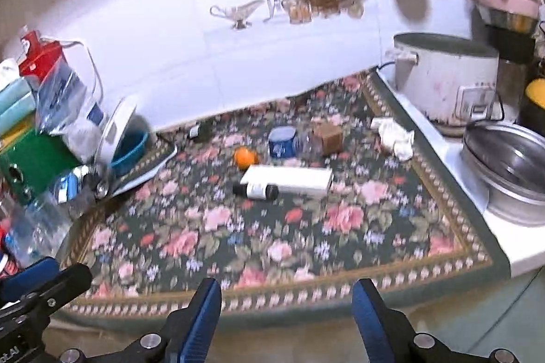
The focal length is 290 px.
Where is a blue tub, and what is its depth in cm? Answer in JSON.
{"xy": [282, 142], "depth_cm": 52.7}
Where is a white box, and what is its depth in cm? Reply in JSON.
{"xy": [293, 179], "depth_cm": 46.6}
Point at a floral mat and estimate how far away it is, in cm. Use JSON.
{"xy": [293, 242], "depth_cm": 39.2}
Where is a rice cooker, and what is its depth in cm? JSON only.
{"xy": [446, 80], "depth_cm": 42.5}
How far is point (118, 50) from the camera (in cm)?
56.2
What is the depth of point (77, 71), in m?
0.566
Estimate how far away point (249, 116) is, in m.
0.714
